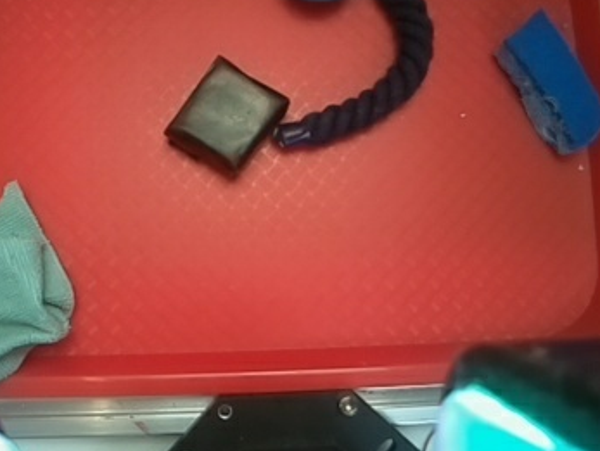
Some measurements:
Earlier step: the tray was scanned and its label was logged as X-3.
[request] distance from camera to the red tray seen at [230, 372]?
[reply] 27.5 centimetres.
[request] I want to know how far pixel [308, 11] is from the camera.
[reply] 31.0 centimetres.
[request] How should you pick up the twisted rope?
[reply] Close your gripper across the thickness of the rope along a clear stretch, then lift slowly because it will bend and hang down.
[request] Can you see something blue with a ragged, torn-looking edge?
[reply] Yes, there is a blue, sponge-like block with a ragged edge at the upper right.
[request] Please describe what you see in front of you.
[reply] I see a red tray with a textured surface holding a dark, square, cushion-like object, a dark blue twisted rope and a blue sponge-like block. A green cloth lies at the left edge, and part of another blue object shows at the top. Along the bottom are a metal rail, a black bracket-like part with screws, and a blurry black and bright teal object.
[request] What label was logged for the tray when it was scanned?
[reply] X-3
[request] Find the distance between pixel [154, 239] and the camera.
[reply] 29.2 centimetres.
